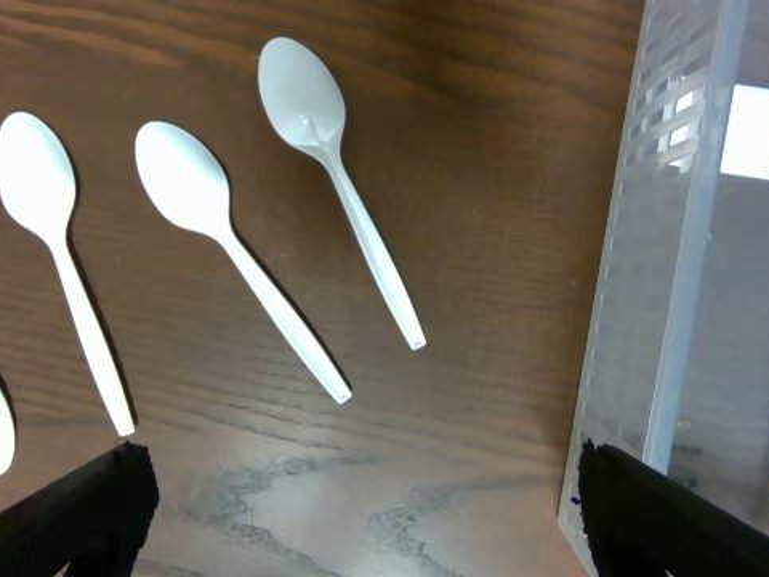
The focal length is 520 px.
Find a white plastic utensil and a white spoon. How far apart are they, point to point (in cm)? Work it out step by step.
White plastic utensil: at (301, 96), depth ≈ 25.6 cm
White spoon: at (34, 175), depth ≈ 25.5 cm
Difference across the image ≈ 13.8 cm
Depth difference = 25.6 − 25.5 = 0.1 cm
Total distance = √(difference across the image² + depth difference²) = √(13.8² + 0.1²) = 13.8 cm
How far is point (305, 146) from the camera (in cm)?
25.6
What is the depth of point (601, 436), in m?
0.225
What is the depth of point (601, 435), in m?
0.226
